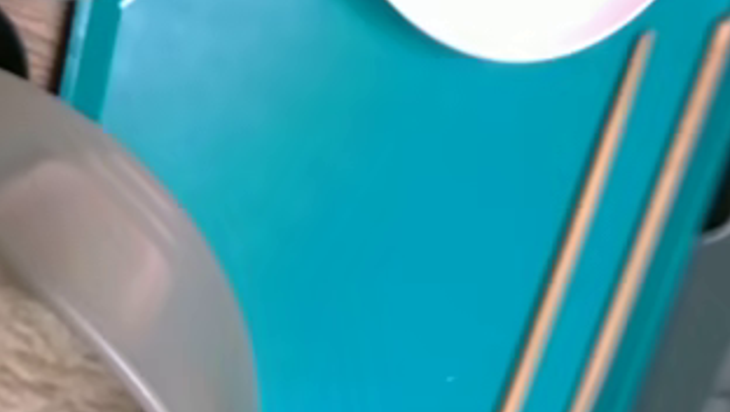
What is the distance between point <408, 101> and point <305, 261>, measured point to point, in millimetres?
77 mm.
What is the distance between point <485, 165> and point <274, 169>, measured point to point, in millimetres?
97 mm.
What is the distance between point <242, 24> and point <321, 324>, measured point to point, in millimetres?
128 mm.
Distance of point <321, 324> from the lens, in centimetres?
32.3 cm.
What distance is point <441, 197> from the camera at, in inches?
13.2 in.
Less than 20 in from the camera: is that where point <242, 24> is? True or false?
True.
